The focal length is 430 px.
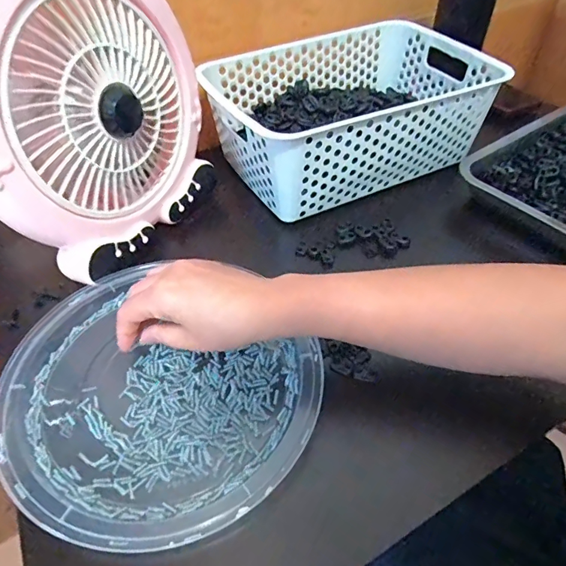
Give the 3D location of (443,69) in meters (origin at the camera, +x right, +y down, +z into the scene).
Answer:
(0.216, -0.288, 0.577)

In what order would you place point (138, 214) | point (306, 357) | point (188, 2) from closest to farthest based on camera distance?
point (306, 357)
point (138, 214)
point (188, 2)

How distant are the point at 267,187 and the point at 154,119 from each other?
0.131 meters

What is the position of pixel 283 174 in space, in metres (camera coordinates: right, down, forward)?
(0.001, -0.107, 0.422)

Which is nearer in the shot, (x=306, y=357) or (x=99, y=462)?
(x=99, y=462)

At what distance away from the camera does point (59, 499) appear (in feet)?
0.901

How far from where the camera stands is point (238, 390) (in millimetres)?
330

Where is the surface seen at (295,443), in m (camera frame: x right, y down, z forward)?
(0.009, 0.112, 0.299)

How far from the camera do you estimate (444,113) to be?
46.6 centimetres

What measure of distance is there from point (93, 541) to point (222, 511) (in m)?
0.076

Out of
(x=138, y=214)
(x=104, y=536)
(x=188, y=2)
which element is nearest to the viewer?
(x=104, y=536)

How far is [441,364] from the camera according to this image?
0.305 metres

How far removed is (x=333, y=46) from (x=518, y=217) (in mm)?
334

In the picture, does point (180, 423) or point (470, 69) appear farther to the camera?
point (470, 69)

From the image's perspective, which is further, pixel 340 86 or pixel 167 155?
pixel 340 86

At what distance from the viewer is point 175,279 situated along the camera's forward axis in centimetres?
30.5

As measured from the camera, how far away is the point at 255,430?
1.016 feet

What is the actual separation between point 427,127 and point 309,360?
295 mm

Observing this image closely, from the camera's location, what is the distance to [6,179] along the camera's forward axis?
1.054 feet

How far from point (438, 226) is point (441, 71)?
0.731ft

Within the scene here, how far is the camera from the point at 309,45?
0.565 meters

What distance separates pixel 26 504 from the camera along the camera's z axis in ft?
0.878

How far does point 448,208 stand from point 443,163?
0.059 meters
